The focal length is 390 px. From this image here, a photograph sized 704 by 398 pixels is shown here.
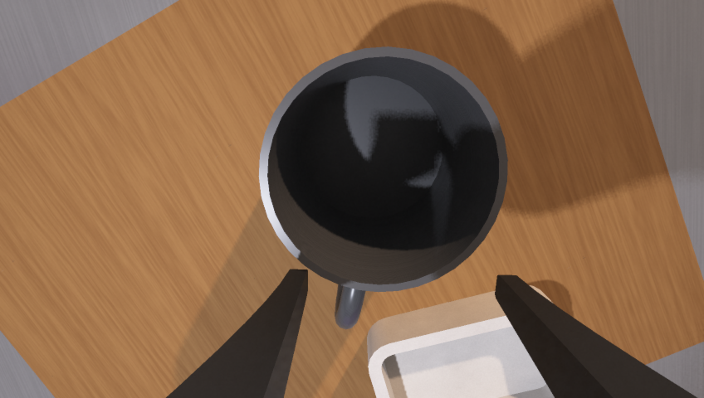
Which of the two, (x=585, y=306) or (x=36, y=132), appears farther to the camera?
(x=585, y=306)

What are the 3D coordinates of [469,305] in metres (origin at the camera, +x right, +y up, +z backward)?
(0.072, -0.066, -0.237)

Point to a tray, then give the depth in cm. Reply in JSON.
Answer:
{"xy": [453, 361], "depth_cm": 25.4}

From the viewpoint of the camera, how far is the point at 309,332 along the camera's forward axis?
9.97 inches

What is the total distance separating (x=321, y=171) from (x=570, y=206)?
0.493 feet

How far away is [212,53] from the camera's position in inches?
8.37

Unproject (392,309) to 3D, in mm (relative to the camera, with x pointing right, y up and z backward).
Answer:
(26, -71, -249)

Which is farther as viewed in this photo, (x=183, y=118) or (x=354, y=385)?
(x=354, y=385)

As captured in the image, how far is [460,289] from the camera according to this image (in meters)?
0.245

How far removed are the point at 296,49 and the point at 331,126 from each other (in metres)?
0.046

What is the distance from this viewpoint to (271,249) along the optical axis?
240mm

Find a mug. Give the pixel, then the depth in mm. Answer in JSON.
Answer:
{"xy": [382, 172], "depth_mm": 224}

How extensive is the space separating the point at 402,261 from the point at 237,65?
0.141m

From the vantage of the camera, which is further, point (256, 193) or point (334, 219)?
point (256, 193)

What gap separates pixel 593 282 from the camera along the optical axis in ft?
0.799

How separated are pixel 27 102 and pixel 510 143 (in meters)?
0.277

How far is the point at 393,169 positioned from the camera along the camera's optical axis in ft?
0.732

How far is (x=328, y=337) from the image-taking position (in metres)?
0.254

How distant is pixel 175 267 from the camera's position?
9.57 inches
